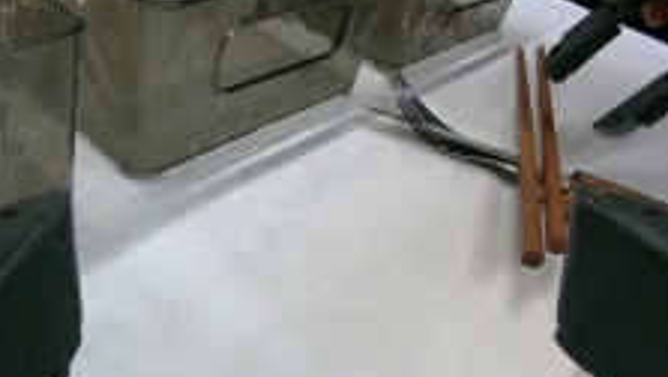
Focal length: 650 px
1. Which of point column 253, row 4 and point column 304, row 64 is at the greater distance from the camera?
point column 304, row 64
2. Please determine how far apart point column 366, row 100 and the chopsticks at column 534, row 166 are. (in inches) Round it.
4 in
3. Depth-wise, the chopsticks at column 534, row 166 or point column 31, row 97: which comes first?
point column 31, row 97
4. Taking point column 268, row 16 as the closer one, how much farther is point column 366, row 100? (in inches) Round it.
4 in
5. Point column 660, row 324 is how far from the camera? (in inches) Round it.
3 in
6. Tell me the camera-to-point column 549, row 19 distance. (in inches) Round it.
21 in
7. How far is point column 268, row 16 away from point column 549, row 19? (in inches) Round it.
13 in
